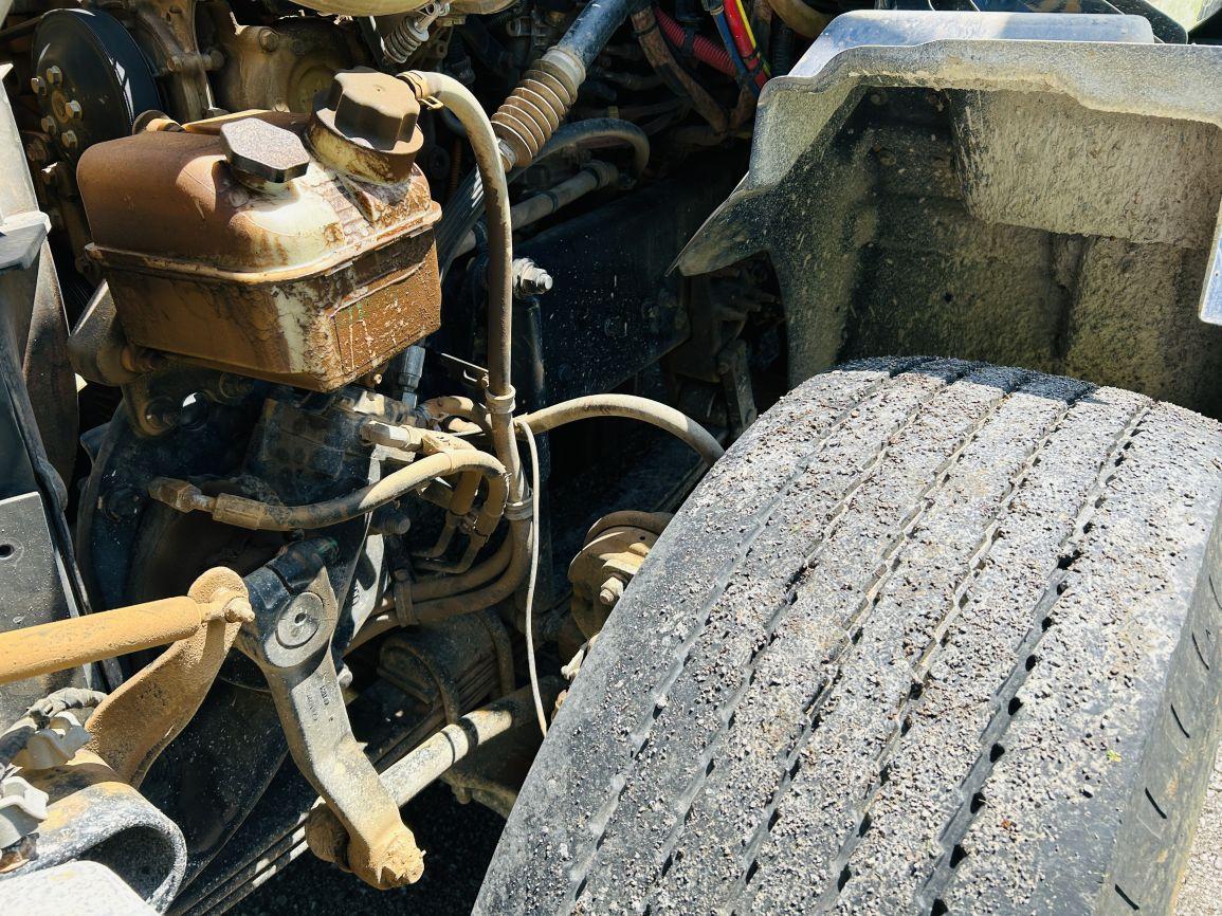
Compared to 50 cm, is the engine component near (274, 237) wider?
No
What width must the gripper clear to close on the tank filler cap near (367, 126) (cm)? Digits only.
8
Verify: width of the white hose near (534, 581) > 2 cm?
No
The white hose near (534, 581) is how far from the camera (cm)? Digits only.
149
